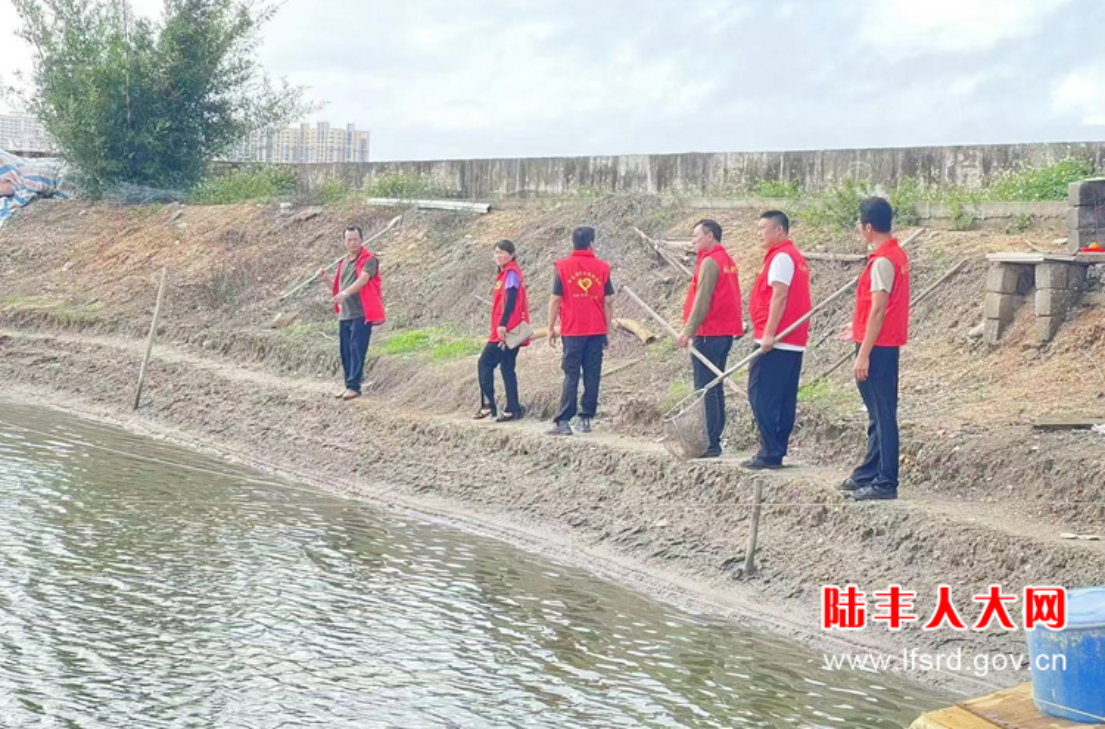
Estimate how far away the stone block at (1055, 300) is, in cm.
1067.2
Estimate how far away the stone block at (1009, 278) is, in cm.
1109.4
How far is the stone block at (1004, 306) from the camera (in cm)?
1107.0
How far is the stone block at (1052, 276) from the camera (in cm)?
1068.0
